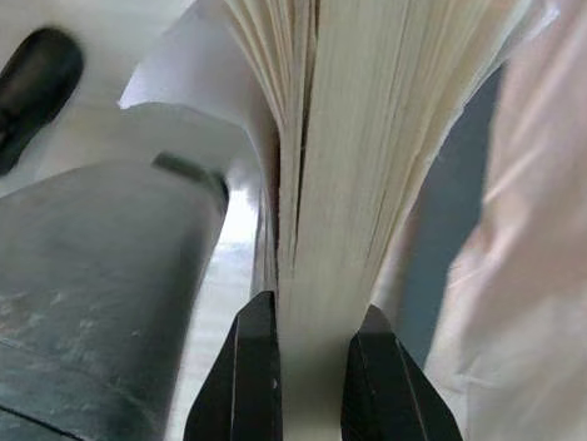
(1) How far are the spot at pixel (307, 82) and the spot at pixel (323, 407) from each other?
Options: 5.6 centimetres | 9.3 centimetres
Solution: 5.6 centimetres
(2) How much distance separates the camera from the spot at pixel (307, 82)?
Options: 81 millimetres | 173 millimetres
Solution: 81 millimetres
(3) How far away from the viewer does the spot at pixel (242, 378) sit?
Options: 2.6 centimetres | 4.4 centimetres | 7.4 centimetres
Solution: 7.4 centimetres
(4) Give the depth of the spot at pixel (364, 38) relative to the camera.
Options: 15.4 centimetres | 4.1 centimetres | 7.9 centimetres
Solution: 7.9 centimetres
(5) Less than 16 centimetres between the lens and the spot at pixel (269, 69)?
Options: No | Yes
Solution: Yes
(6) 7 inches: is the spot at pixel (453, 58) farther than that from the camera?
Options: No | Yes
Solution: No
